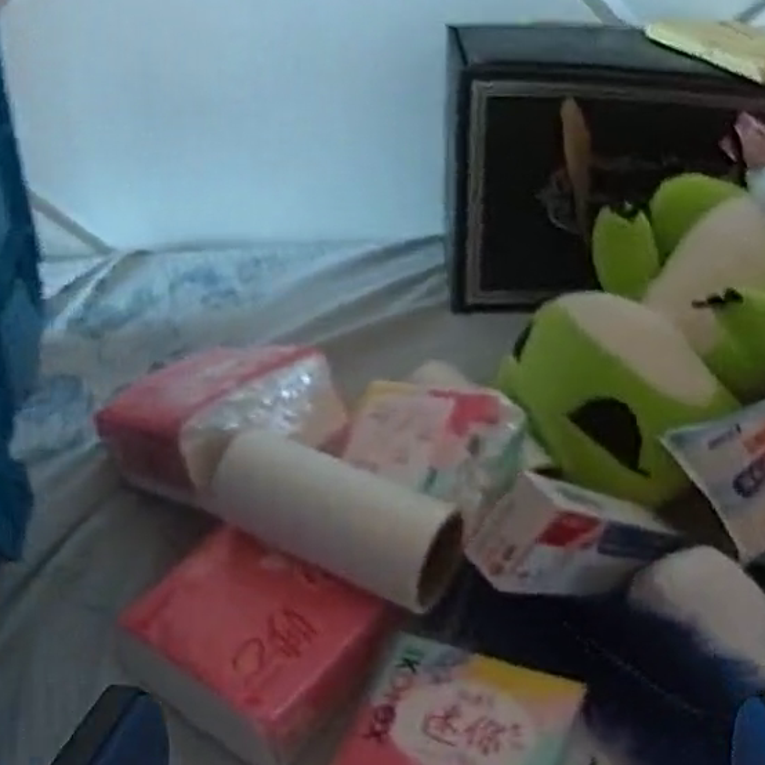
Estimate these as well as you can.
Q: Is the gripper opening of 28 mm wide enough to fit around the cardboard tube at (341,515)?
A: nope
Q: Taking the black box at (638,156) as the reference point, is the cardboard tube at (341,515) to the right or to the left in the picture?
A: left
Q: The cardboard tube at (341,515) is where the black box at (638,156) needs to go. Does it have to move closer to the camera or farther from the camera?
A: closer
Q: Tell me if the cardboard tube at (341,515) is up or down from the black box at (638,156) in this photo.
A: down
